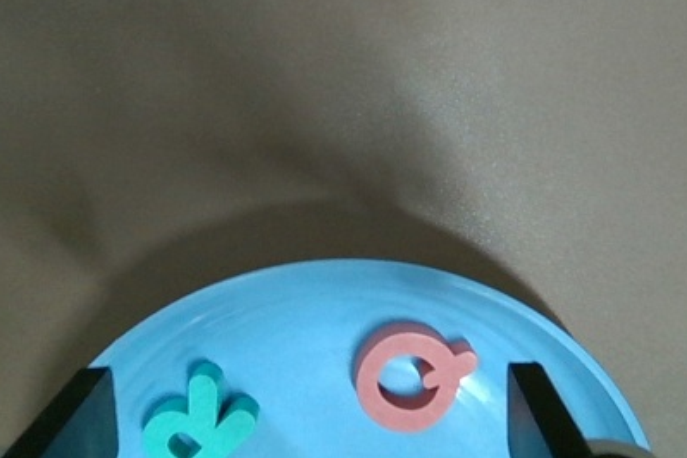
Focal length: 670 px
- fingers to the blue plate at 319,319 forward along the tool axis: 39 millimetres.
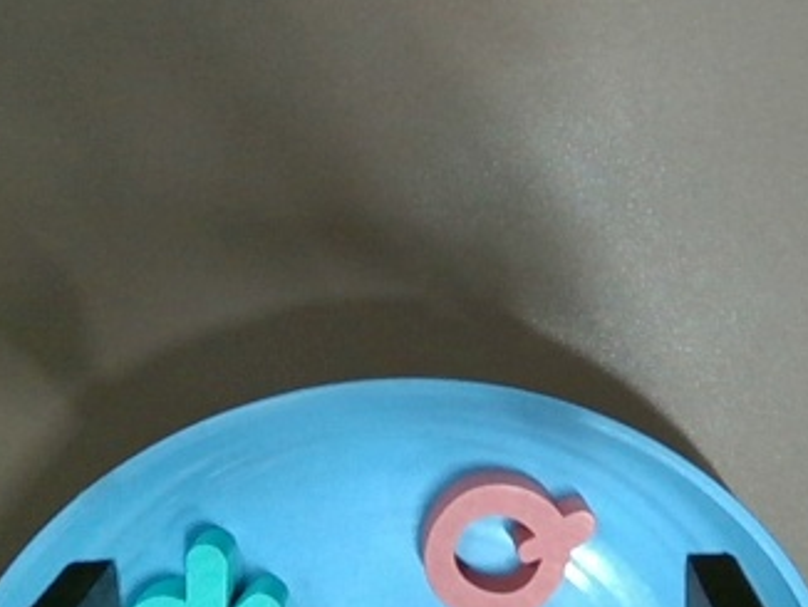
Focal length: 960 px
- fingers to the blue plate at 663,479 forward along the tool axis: 34 millimetres.
